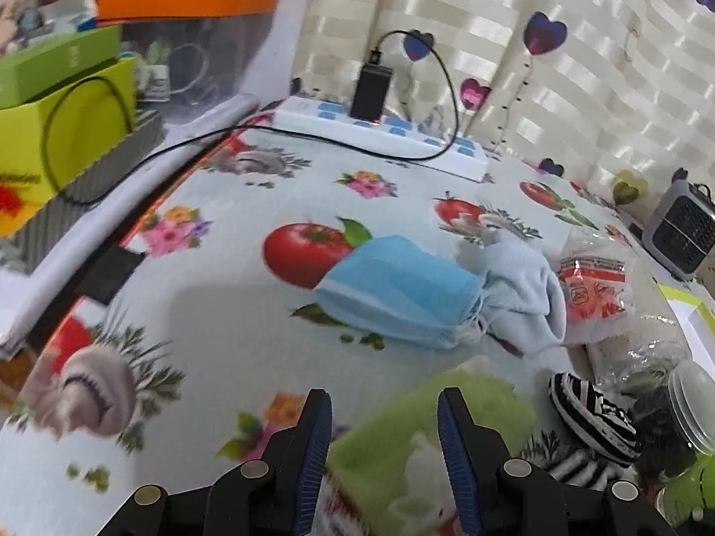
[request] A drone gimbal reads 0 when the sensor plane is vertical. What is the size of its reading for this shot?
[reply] 41°
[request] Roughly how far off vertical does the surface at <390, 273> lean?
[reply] 65°
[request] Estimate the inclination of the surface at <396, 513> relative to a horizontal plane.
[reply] 17°
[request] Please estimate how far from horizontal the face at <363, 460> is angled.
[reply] 6°
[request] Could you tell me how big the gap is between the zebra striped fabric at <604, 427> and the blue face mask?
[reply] 53 mm
